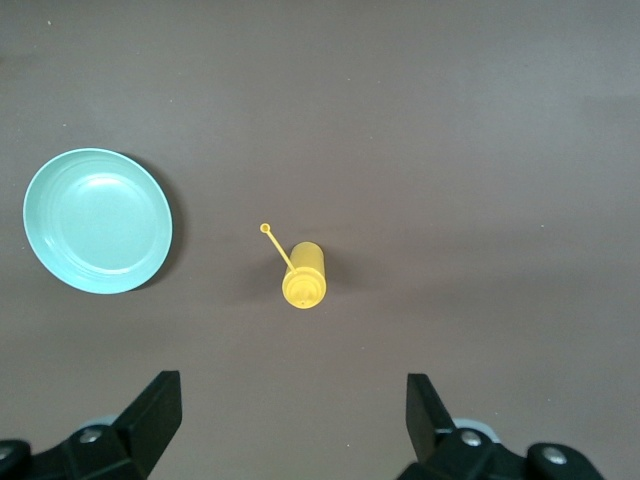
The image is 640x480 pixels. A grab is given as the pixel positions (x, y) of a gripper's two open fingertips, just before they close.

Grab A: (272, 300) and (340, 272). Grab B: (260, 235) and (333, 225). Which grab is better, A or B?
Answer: A

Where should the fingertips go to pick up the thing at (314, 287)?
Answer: [[275, 297], [330, 261]]

